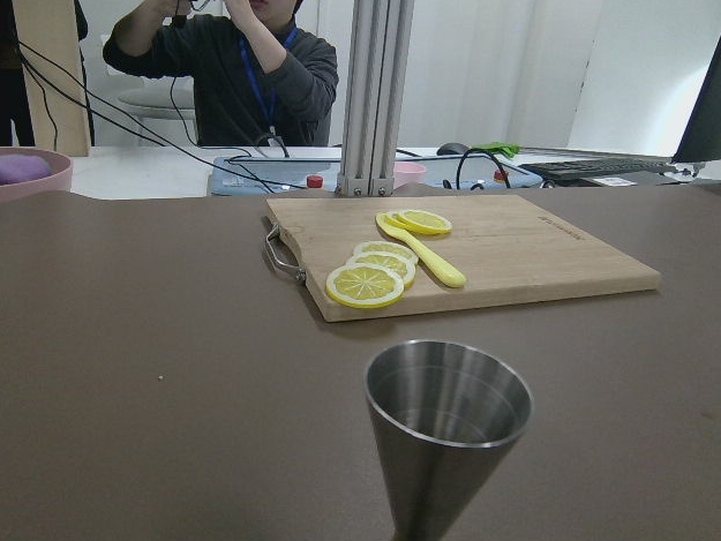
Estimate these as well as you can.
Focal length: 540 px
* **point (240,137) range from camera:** 142 centimeters.
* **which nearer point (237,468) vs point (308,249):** Point (237,468).
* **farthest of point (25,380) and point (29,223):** Point (29,223).
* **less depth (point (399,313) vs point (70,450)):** Point (70,450).
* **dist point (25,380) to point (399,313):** 25 centimeters.
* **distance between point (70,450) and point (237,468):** 8 centimeters.
